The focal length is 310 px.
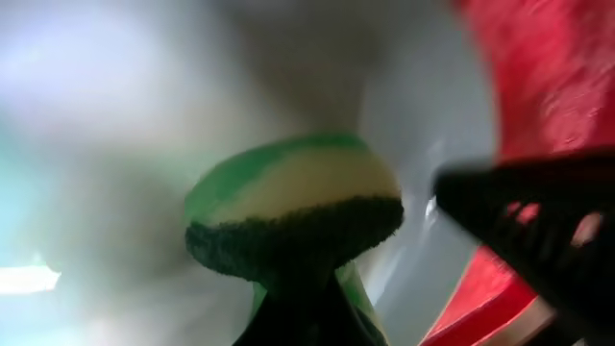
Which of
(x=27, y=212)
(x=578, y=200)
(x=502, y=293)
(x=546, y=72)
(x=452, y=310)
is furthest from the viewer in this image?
(x=502, y=293)

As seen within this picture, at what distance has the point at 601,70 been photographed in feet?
0.515

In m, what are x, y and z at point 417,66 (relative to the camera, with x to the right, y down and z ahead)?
(0.032, -0.032, 0.092)

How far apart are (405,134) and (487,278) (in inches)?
6.12

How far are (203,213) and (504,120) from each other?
5.10 inches

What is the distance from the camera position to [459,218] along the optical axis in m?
0.115

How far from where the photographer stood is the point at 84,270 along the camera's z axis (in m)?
0.070

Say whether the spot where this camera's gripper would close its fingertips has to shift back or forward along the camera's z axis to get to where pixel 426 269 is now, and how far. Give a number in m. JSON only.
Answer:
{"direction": "forward", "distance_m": 0.051}

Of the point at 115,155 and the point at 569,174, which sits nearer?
the point at 115,155

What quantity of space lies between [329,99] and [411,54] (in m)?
0.029

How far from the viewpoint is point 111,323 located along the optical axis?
0.255ft

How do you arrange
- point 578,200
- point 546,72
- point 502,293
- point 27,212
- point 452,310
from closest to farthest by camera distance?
point 27,212
point 578,200
point 546,72
point 452,310
point 502,293

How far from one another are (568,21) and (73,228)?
0.184m

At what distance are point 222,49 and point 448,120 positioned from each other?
82 mm

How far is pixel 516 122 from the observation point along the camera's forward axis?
14.0 centimetres

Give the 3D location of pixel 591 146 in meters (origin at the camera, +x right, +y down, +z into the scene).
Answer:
(0.173, -0.017, 0.189)

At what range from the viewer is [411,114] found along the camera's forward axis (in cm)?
9.9

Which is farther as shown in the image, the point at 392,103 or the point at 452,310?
the point at 452,310

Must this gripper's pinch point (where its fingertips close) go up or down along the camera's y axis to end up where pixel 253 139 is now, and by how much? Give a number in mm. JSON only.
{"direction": "up", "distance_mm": 42}

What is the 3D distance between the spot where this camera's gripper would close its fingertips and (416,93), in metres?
0.068

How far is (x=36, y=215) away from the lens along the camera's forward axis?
2.43 inches

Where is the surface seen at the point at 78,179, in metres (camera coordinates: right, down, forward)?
(-0.047, 0.001, 0.063)

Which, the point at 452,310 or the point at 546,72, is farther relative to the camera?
the point at 452,310

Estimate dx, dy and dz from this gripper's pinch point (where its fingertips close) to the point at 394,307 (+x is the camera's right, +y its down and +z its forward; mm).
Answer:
(41, 29, 52)

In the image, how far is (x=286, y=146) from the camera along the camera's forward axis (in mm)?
82

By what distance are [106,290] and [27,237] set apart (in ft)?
0.068

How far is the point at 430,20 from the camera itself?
9.1cm
